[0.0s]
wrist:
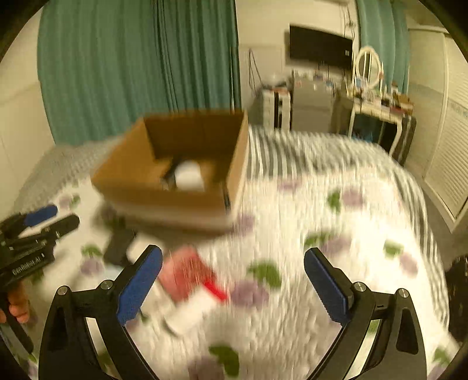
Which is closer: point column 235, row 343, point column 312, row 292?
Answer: point column 235, row 343
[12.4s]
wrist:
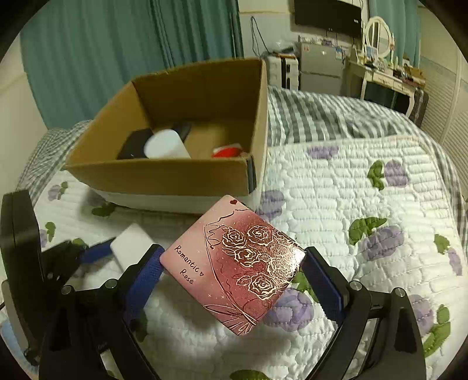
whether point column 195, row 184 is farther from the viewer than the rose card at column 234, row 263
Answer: yes
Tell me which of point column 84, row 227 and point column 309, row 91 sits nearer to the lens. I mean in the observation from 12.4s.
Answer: point column 84, row 227
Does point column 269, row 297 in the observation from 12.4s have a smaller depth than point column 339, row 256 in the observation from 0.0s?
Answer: yes
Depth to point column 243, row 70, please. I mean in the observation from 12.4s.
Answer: 20.2 cm
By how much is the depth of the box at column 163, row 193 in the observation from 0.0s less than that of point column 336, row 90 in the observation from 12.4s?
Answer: 108.1 cm
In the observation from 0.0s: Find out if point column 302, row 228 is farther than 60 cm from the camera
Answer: no
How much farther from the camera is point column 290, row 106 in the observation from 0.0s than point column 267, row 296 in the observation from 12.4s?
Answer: 139.9 cm
